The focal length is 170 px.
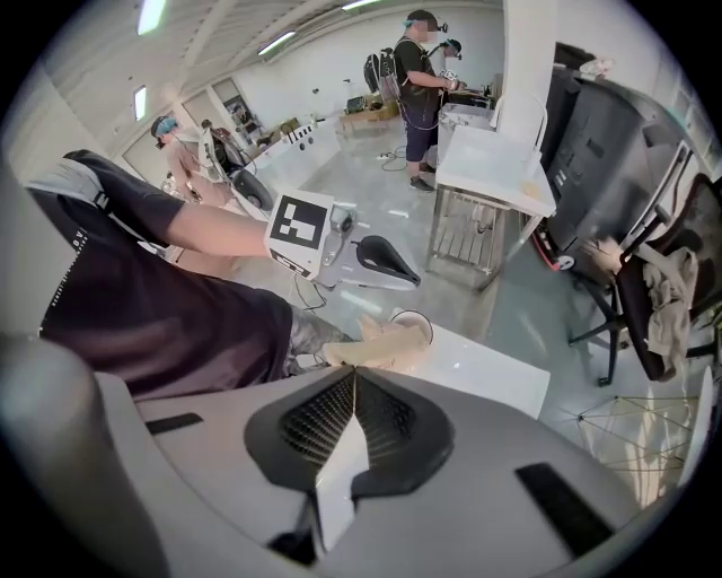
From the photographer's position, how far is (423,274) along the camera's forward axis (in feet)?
4.11

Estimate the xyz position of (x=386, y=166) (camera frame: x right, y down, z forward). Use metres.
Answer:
(0.392, -1.597, 2.029)

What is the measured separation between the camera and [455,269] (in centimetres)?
120.7

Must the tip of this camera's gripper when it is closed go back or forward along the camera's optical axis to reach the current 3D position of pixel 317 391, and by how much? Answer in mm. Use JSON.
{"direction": "back", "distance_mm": 32}

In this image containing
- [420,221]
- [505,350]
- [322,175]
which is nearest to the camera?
[505,350]

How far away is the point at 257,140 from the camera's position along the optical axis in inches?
110.47

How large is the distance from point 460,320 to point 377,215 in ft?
4.02

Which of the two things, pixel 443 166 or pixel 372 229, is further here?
pixel 443 166

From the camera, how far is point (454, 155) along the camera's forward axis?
0.61 metres

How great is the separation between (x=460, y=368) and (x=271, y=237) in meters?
0.41

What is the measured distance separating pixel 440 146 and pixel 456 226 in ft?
2.42

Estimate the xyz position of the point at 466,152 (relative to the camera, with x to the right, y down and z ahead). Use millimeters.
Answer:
(520, -627, 612)

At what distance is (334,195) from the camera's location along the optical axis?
197.5cm

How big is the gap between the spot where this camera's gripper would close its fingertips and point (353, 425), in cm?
32.6

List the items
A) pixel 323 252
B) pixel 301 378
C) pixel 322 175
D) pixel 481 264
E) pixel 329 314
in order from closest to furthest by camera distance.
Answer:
pixel 301 378
pixel 323 252
pixel 481 264
pixel 329 314
pixel 322 175

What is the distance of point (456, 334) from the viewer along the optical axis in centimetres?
33.8

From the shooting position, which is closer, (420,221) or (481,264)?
(481,264)

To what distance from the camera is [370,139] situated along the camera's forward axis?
2595 mm

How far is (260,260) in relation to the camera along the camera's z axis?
69.01 inches

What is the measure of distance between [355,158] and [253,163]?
1.51m

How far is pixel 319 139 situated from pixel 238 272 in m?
2.37

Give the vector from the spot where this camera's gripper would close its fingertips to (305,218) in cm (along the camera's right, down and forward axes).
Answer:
(-4.8, -12.3, 6.4)

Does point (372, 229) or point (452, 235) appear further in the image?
point (452, 235)

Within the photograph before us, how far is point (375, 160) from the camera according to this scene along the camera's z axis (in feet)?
7.12

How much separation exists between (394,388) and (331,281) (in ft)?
0.48

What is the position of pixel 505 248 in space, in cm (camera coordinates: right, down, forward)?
(95.4, -22.8, 88.2)

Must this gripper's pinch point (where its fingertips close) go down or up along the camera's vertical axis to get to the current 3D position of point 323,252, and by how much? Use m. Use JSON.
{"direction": "up", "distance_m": 0.090}
